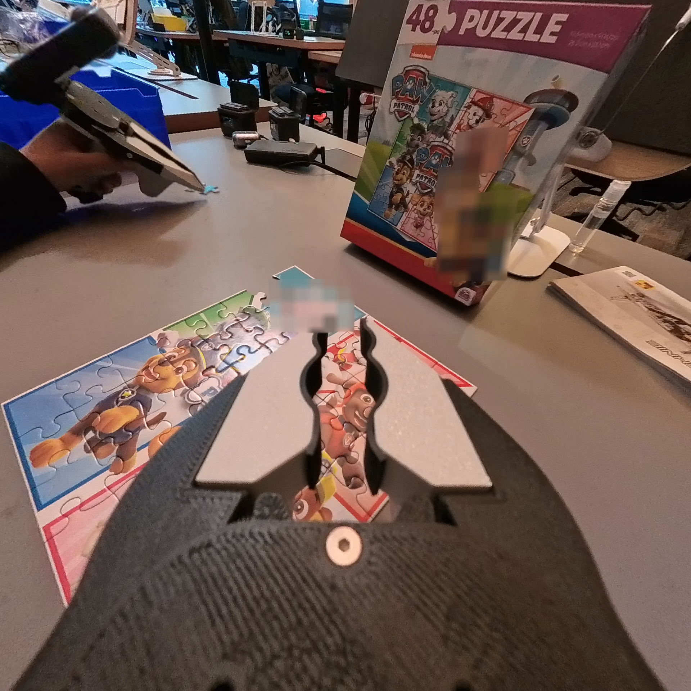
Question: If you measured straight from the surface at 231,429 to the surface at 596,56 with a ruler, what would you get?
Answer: I'd say 314 mm.

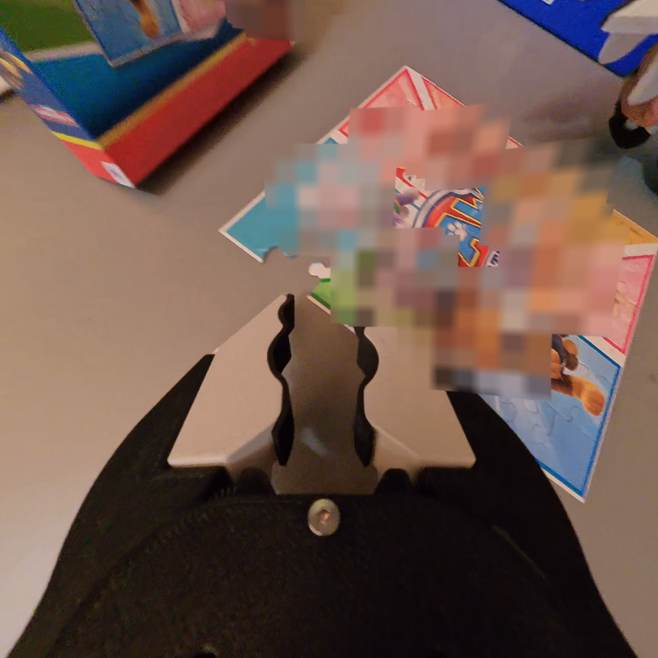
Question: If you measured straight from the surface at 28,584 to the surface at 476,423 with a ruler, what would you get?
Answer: I'd say 179 mm.

